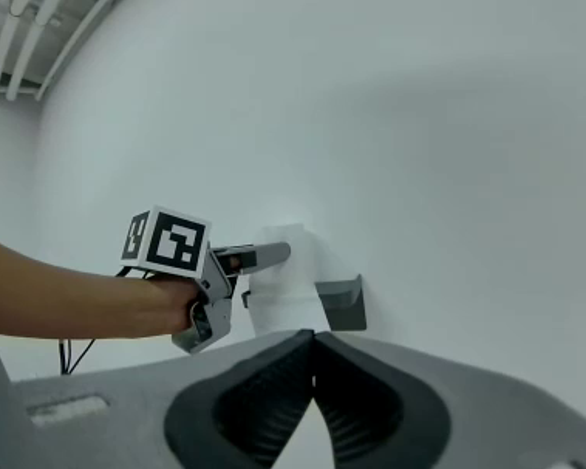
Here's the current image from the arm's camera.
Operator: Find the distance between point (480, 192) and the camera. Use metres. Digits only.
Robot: 0.282
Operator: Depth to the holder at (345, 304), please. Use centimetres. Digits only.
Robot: 28.7
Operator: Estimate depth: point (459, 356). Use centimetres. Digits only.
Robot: 30.6
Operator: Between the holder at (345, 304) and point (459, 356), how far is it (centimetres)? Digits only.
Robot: 23.2
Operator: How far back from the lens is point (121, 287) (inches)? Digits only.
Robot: 8.2
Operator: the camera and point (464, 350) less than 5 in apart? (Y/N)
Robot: N.
